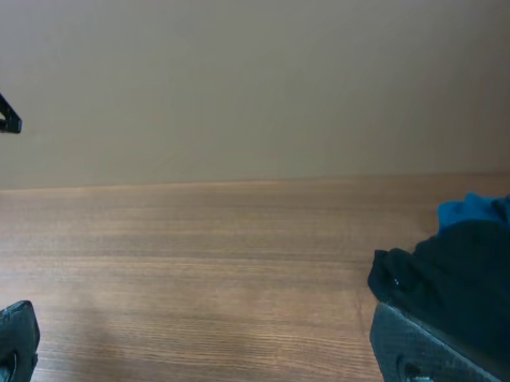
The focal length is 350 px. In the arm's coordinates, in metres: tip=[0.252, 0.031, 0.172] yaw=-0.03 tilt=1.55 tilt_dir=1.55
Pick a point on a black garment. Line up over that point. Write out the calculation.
Black garment: pixel (467, 284)
Spot straight below the gripper: below the picture
Gap right in the picture ≈ 0.215 m
Gap up in the picture ≈ 0.179 m
Picture right, in the arm's axes = (cos(yaw), sin(yaw)) = (cos(-0.03), sin(-0.03)) = (1.000, -0.030)
Picture up, in the arm's axes = (-sin(yaw), cos(yaw)) = (0.030, 1.000)
Move = gap right · picture right + gap up · picture up = 0.215 · (1.000, -0.030) + 0.179 · (0.030, 1.000) = (0.220, 0.173) m
Goal = tip + move = (0.252, 0.031) + (0.220, 0.173) = (0.472, 0.204) m
Length of the move = √(0.220² + 0.173²) = 0.280 m
Lined up already (within 0.02 m)? 0.280 ≥ 0.02, so no
